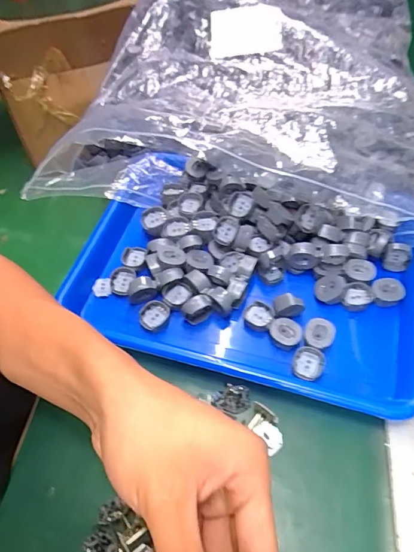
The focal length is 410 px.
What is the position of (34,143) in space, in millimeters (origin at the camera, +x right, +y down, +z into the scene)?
(-589, -450, 1415)

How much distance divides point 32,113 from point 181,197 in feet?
3.782

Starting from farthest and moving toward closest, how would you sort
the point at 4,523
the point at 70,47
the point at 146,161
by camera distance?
the point at 70,47 → the point at 146,161 → the point at 4,523

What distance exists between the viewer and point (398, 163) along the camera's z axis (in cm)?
44.6

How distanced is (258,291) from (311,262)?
0.060 m

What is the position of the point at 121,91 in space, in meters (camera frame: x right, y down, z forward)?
(-0.115, -0.250, 0.561)

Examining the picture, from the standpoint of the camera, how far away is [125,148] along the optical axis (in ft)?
1.705

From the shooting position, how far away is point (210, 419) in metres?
0.212

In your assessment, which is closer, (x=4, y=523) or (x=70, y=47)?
(x=4, y=523)

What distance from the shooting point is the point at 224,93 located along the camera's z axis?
543mm

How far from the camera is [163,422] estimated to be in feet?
0.669

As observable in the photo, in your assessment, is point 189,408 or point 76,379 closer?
point 189,408

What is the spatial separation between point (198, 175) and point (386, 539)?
1.224 feet

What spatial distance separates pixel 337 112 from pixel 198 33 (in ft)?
0.900

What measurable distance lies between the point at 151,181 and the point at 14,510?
344 mm

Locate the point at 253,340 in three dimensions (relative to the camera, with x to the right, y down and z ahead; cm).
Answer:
(4.5, 6.2, 39.3)

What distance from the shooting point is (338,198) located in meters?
0.391

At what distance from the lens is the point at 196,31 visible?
0.611 metres

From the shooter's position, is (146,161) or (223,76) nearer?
(146,161)

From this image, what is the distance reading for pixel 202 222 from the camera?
437 mm

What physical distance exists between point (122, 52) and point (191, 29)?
0.353ft

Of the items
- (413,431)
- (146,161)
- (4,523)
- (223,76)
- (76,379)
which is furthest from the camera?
(223,76)

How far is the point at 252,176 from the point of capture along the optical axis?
1.310 feet
